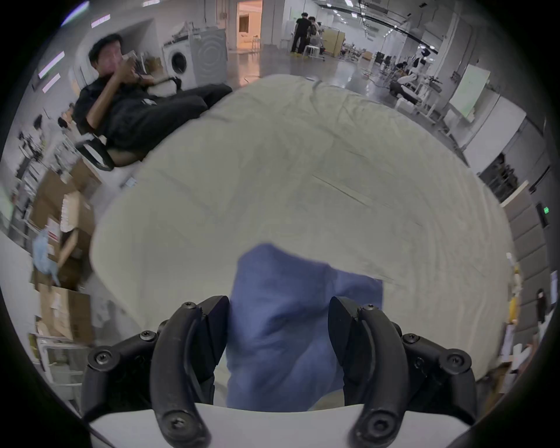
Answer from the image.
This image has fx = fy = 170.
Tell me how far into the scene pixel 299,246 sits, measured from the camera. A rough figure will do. Around 263 millimetres
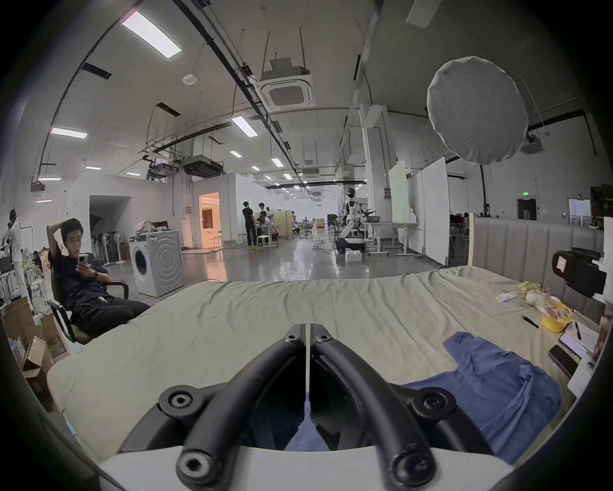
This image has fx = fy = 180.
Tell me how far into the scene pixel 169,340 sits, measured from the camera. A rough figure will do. Around 436 millimetres
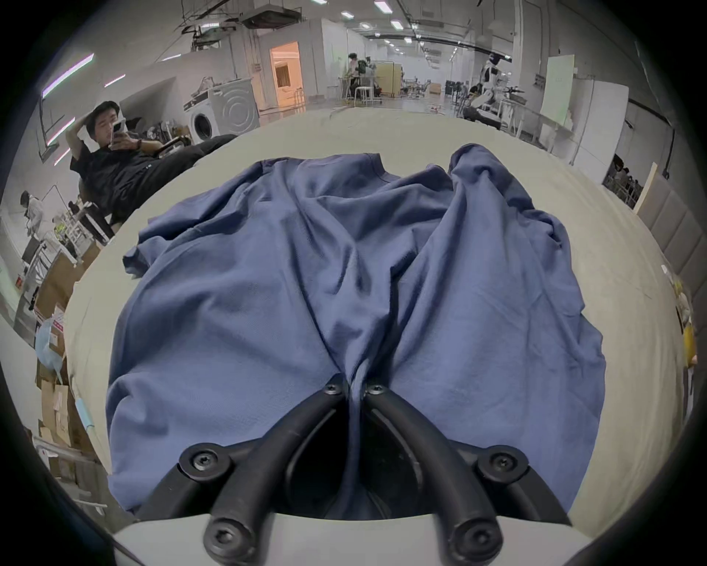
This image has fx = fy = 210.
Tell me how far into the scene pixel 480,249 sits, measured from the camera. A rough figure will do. Around 151 millimetres
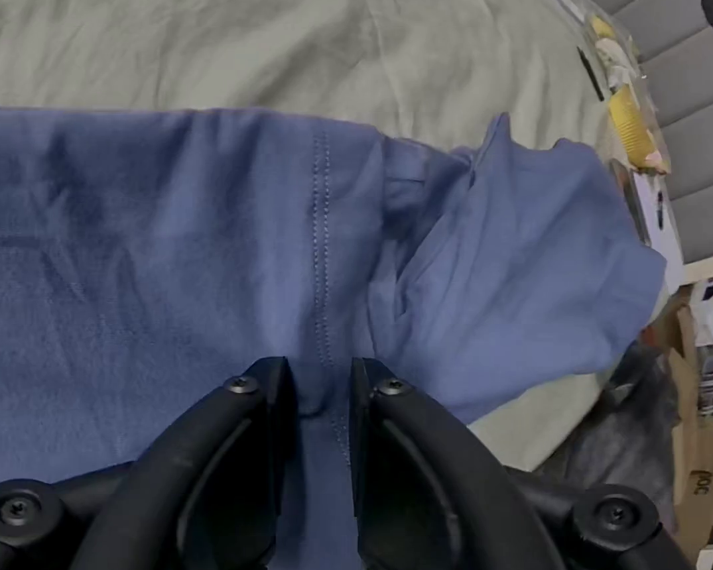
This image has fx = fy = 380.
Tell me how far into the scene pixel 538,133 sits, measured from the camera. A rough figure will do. Around 259 millimetres
